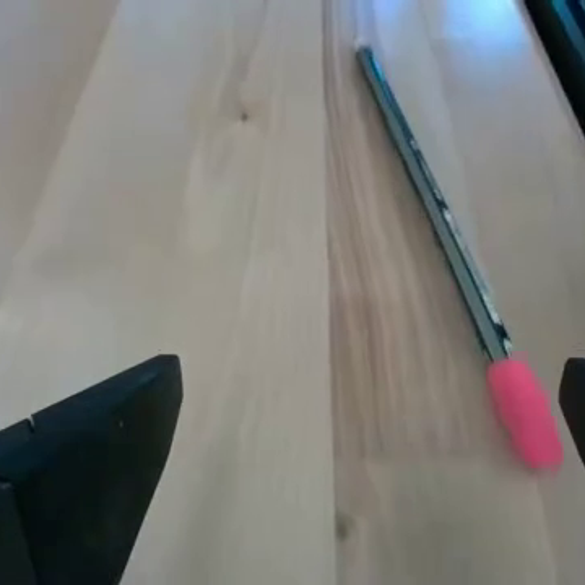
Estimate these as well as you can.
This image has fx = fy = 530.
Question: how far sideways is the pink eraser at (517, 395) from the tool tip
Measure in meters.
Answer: 0.037 m to the right, more or less.

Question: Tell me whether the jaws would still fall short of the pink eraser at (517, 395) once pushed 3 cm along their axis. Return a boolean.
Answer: false

